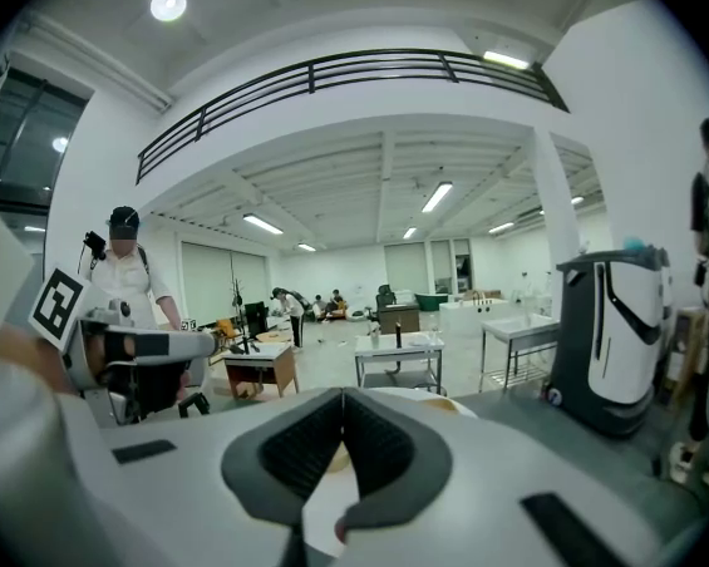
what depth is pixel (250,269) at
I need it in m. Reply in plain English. Looking through the camera, pixel (250,269) is about 4.80 meters away.
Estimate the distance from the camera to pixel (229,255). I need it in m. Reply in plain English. Along the camera's viewing axis, pixel (229,255) is 4.22 meters out.
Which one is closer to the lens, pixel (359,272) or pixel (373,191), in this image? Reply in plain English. In the comparison between pixel (359,272) and pixel (373,191), the closer to the camera is pixel (373,191).
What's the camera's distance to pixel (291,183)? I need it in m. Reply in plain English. The distance between the camera and pixel (291,183) comes out to 2.56 meters.
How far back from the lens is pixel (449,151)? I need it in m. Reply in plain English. Pixel (449,151) is at a depth of 2.08 meters.
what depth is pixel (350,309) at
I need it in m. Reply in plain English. Pixel (350,309) sits 5.04 meters from the camera.
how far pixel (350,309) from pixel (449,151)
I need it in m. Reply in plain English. Pixel (350,309) and pixel (449,151) are 4.07 meters apart.
